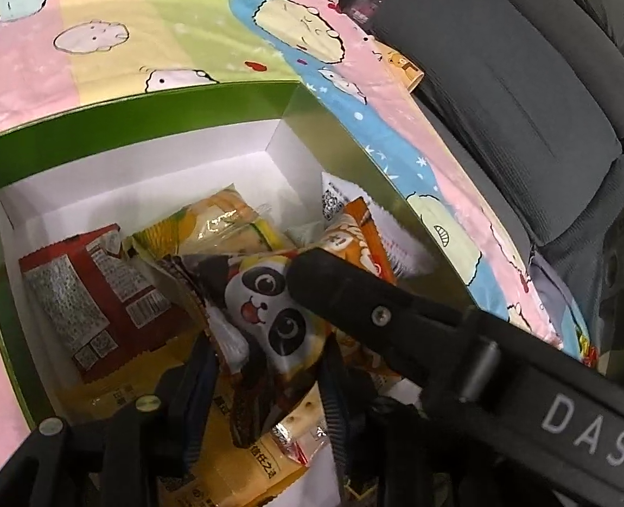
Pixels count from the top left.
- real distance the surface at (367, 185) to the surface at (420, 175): 8.6 inches
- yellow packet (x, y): (214, 478)
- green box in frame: Yes
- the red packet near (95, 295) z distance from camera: 5.1 inches
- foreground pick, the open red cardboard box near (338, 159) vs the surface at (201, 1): Open red cardboard box not visible
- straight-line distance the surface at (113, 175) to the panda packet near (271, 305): 5.3 inches
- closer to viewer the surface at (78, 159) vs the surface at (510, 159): The surface at (78, 159)
